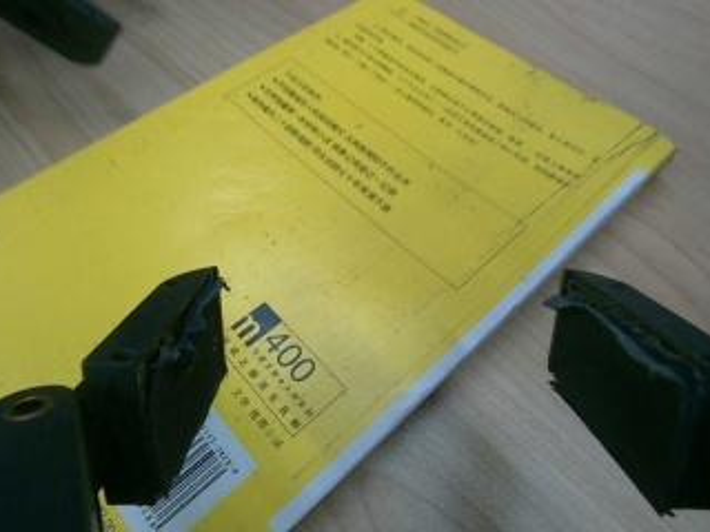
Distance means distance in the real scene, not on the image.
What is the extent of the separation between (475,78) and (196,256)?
5.13 inches

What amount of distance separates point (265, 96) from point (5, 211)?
0.336 ft

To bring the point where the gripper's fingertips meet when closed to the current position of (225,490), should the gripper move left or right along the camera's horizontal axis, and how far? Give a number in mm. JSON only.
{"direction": "left", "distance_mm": 38}

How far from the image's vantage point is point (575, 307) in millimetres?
86

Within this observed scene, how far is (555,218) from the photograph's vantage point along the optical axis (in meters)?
0.158

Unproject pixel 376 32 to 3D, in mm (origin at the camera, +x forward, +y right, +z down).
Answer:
(211, 9, -103)

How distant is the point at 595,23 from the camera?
0.243m

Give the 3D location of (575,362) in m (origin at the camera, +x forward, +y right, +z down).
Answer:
(0.087, 0.040, 0.017)

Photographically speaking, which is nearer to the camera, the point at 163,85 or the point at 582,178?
the point at 582,178

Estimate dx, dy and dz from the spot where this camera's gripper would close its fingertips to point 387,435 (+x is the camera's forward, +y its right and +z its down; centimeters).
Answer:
(1.2, 0.2, 3.5)

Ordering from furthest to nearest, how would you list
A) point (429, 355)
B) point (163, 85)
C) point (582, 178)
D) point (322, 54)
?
point (163, 85) → point (322, 54) → point (582, 178) → point (429, 355)

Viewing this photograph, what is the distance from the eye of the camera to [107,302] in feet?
0.478

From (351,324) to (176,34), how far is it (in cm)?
20.1

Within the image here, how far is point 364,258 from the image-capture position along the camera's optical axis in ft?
0.493

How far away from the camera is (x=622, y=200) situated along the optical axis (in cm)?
16.2

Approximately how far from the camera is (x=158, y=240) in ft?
0.514

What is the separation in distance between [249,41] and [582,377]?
0.229m

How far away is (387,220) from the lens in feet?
0.518

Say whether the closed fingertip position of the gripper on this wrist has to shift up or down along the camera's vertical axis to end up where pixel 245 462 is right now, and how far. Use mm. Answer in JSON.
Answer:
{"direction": "down", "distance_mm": 40}

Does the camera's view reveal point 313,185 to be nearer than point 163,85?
Yes

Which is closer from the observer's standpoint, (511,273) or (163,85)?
(511,273)

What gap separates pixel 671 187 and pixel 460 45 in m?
0.101

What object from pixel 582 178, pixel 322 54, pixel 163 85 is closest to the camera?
pixel 582 178

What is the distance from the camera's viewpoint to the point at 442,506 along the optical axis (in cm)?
12.7

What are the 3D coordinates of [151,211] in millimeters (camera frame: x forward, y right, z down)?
(163, -70, -19)

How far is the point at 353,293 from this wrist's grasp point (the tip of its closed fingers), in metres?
0.032

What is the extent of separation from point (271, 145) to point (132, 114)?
86 mm
